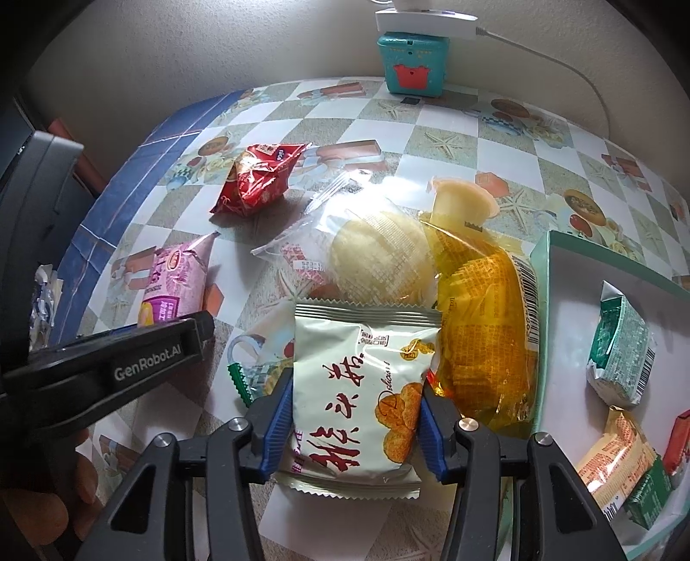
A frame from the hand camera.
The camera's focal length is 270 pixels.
Prompt: What is the depth value of pixel [211, 440]? Tell me briefly.
Response: The camera's distance to pixel [211, 440] comes out to 6 cm.

Prompt: dist pixel [217, 418] to pixel [211, 440]? Tell me briefly.
Response: Straight-line distance, pixel [217, 418] to pixel [211, 440]: 10 cm.

Prompt: How much distance separates the camera from pixel [536, 196]? Tell me briefly.
Response: Pixel [536, 196] is at a depth of 17 cm.

Prompt: distance camera pixel [493, 300]
Use a full sentence.
Response: Relative to the camera, pixel [493, 300] sits at a depth of 11 cm.

Prompt: Pixel [536, 196] from pixel [327, 498], distance? Tell me briefly.
Response: Straight-line distance, pixel [536, 196] to pixel [327, 498]: 27 cm.

